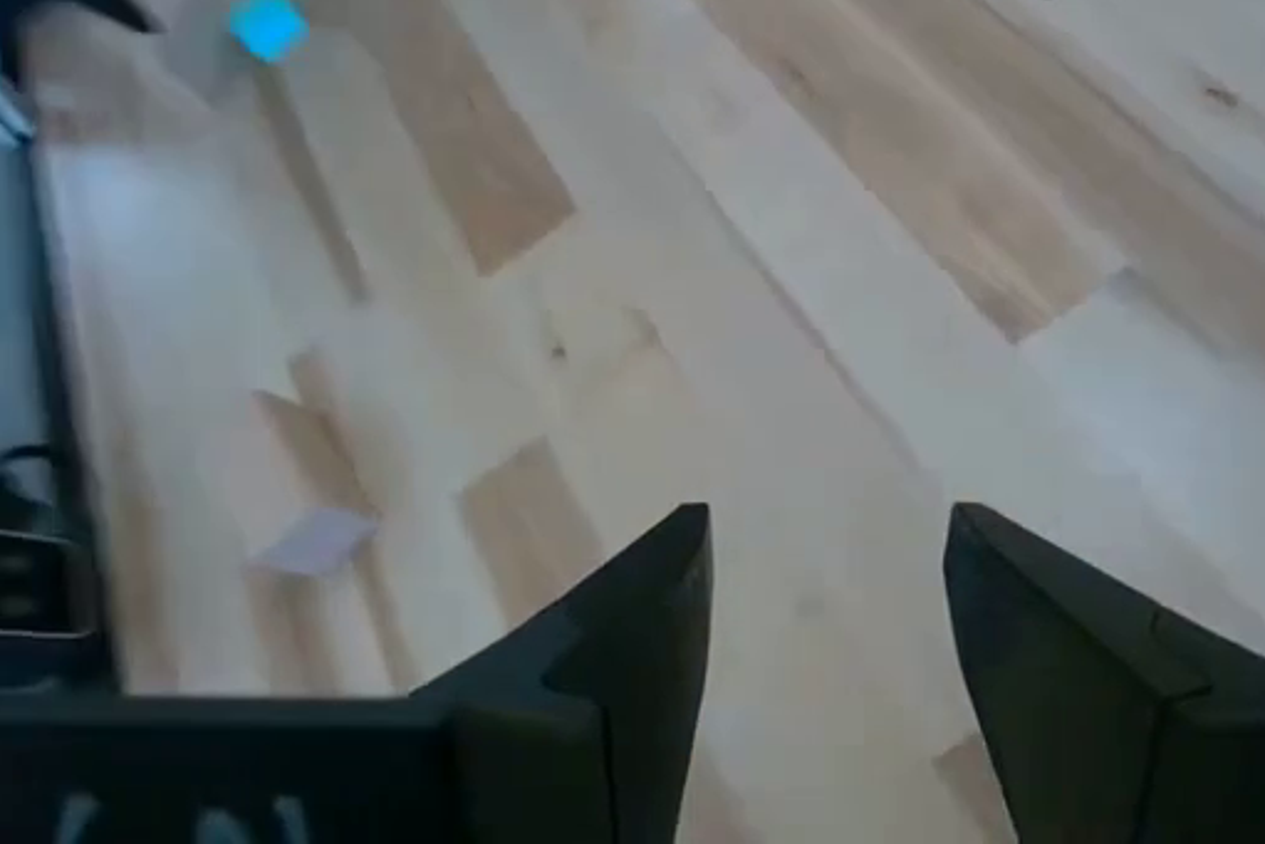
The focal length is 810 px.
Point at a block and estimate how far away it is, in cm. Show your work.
Position in the image: (295, 498)
Edges: (247, 403), (328, 573)
Size in pixels = sqrt((328 - 247)^2 + (573 - 403)^2) = 188 px
True size: about 6.6 cm
Depth = focal length * true size / size in pixels = 810 * 6.6 / 188 = 28.4 cm
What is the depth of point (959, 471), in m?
0.231
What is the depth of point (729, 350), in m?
0.268
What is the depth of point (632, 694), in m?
0.070
